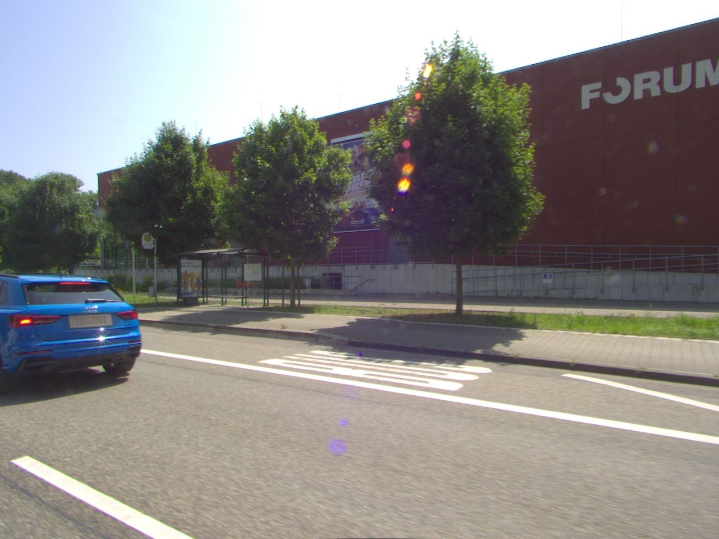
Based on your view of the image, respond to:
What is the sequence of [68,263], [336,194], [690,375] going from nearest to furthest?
1. [690,375]
2. [336,194]
3. [68,263]

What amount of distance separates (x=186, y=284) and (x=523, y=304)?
15286mm

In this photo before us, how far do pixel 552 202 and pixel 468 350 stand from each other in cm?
1724

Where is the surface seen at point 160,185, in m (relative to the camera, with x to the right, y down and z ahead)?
(-9.40, -3.84, 21.27)

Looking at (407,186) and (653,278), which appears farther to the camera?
(653,278)

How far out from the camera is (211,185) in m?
21.4

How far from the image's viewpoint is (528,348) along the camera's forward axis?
9.05 m

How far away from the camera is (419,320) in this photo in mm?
13668

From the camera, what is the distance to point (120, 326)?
6.64 metres

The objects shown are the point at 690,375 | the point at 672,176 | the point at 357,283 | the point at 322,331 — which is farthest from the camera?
the point at 357,283

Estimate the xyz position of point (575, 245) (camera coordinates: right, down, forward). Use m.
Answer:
(10.48, -1.10, 21.12)

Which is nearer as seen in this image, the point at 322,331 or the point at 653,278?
the point at 322,331

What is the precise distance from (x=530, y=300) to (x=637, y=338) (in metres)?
10.4

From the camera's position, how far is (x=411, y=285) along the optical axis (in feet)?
85.9

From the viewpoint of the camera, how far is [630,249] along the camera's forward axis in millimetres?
21216

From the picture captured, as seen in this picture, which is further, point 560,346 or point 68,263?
point 68,263

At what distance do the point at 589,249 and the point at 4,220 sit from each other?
36.8 m

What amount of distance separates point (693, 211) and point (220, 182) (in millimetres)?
22393

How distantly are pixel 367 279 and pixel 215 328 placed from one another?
15.2 metres

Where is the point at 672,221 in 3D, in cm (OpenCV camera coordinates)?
(1466, -217, 2026)

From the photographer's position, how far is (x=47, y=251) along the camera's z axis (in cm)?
3090

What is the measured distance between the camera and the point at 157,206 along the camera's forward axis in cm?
2145

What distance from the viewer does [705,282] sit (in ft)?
59.7
